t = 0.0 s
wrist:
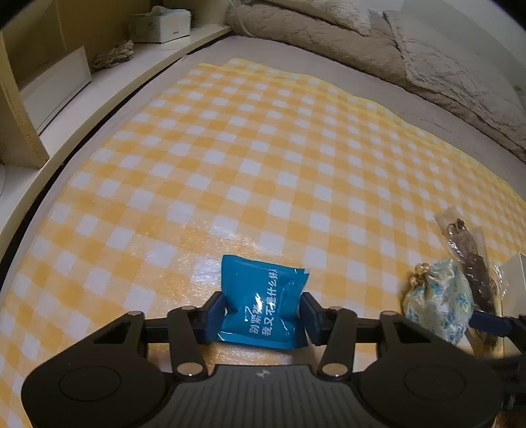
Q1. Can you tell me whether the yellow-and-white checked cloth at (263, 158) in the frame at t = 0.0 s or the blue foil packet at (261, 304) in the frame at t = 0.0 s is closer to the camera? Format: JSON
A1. {"estimate": "blue foil packet"}

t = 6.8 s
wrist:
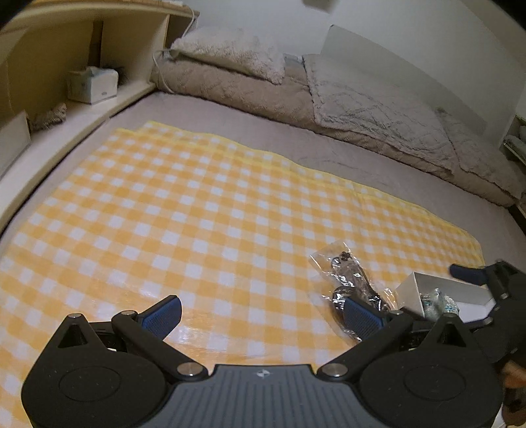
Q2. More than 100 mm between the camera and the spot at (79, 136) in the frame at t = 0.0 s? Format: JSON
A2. {"estimate": true}

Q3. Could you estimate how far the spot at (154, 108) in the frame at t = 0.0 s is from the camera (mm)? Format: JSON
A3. {"estimate_mm": 272}

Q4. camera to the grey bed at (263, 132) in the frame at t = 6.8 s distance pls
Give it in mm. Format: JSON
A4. {"estimate_mm": 610}

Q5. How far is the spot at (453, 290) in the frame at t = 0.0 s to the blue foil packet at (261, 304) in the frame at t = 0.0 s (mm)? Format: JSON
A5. {"estimate_mm": 167}

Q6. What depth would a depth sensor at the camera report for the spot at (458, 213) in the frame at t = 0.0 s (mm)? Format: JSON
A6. {"estimate_mm": 288}

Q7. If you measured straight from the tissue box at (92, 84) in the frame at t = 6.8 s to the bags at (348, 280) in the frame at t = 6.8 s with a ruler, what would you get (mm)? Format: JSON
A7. {"estimate_mm": 702}

